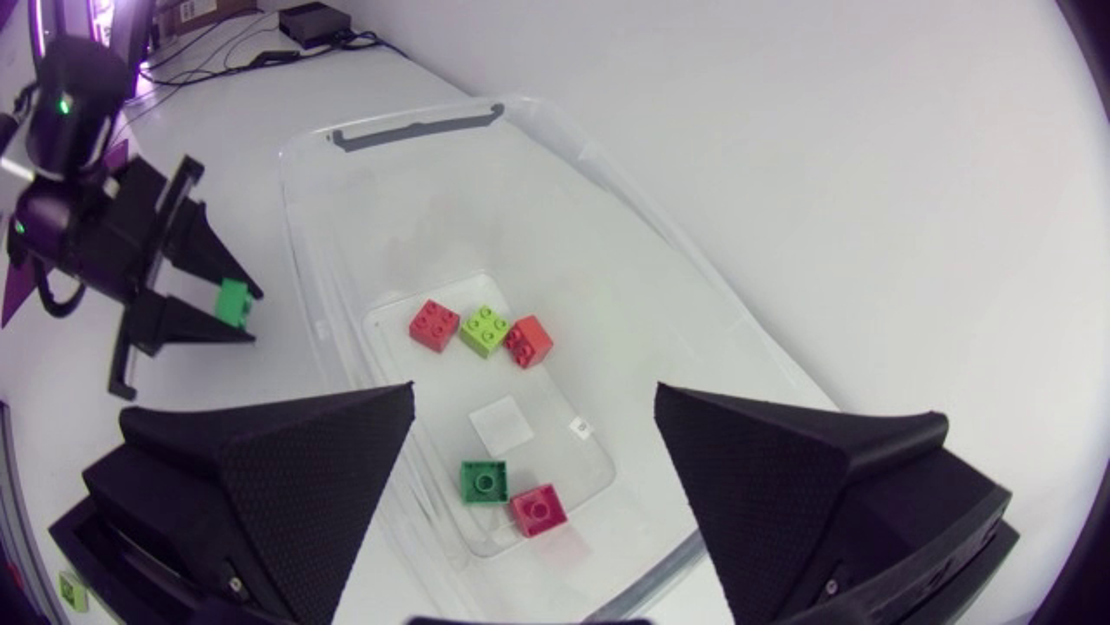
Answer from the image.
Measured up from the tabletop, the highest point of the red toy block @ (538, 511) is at 2.6 centimetres.
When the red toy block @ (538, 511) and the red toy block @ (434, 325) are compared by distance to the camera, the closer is the red toy block @ (538, 511).
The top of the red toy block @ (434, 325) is 2.6 centimetres above the tabletop.
